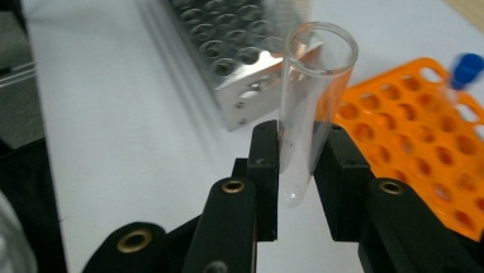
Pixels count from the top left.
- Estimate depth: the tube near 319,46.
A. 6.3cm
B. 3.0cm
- A
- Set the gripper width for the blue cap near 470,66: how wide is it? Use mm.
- 13mm
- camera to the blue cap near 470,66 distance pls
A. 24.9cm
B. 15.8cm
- B
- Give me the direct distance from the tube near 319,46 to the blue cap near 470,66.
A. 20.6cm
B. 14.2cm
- B
